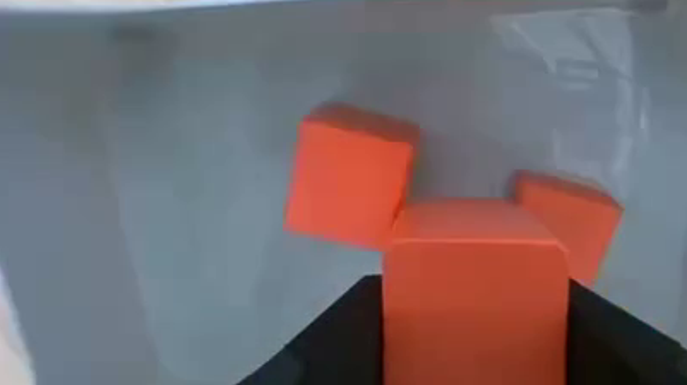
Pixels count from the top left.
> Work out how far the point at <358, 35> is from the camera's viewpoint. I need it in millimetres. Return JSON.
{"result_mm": 159}
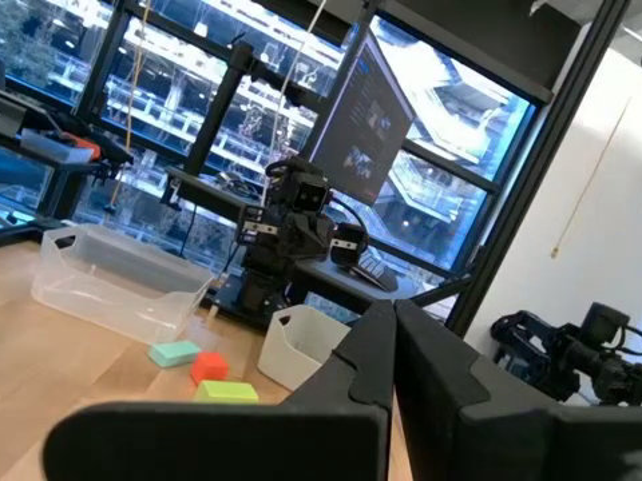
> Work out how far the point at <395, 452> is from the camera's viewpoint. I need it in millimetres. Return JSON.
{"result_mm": 562}
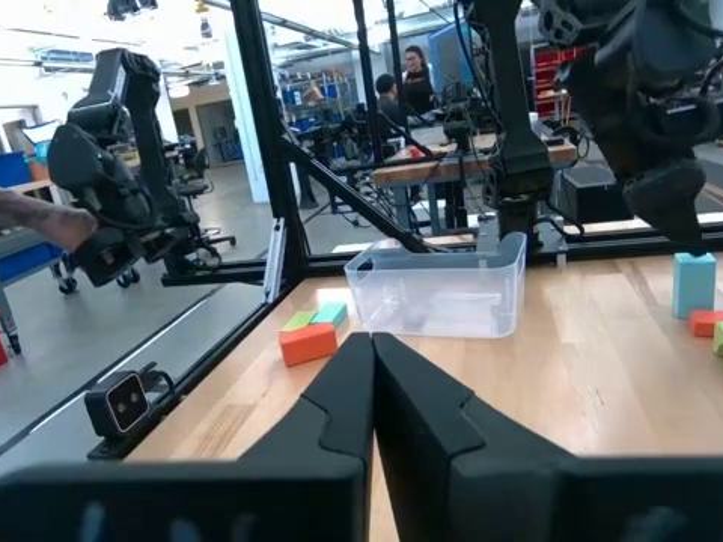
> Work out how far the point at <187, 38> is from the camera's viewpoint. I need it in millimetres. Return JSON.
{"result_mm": 5117}
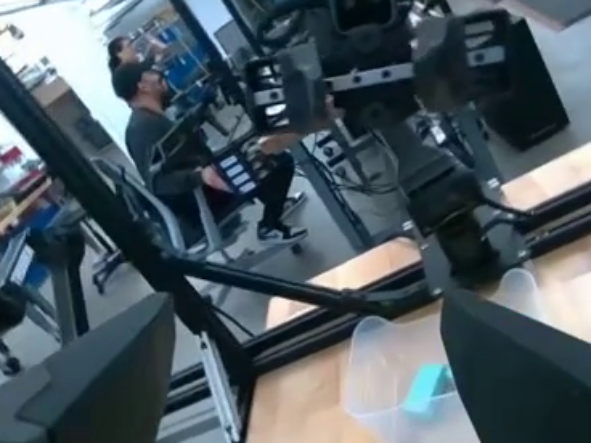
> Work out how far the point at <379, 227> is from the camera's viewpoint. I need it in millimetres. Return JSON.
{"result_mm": 2244}
